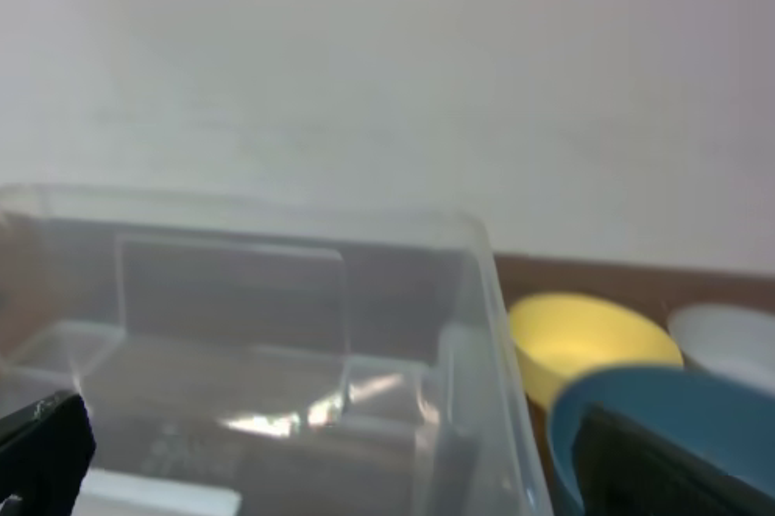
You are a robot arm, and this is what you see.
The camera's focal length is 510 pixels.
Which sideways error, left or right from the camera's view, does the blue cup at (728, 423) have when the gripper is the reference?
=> Right
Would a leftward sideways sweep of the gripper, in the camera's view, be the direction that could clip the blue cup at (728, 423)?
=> No
